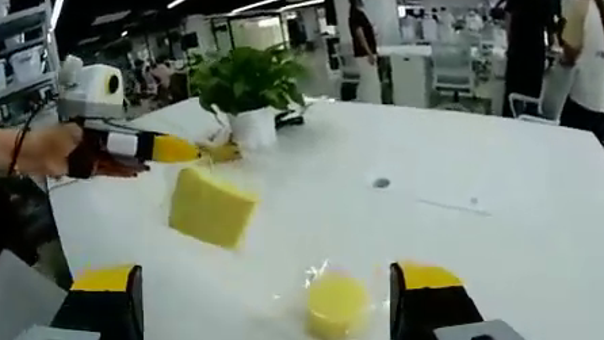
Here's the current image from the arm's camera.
Query: Which appears later when sweeping across the photo from left to right, the round yellow silicone block at [337, 300] or the paler rectangular yellow block at [211, 211]?
Result: the round yellow silicone block
Query: Is it accurate to tell a viewer of this photo that the paler rectangular yellow block at [211, 211] sits on the right side of the round yellow silicone block at [337, 300]?
Result: no
Query: Suppose a drawer is sized exactly for the green plant. Could the paler rectangular yellow block at [211, 211] go in it?
Result: yes
Query: A rangefinder aimed at the green plant accidentally measured the paler rectangular yellow block at [211, 211] instead. Is the resulting reading for the green plant too high or too low?
Result: too low
Query: Which word should not go in the gap of 'in real life, the green plant is ___ than the paler rectangular yellow block at [211, 211]', smaller or bigger?
Result: smaller
Query: Would the round yellow silicone block at [337, 300] need a longer hook than the green plant to pull it in to the camera?
Result: no
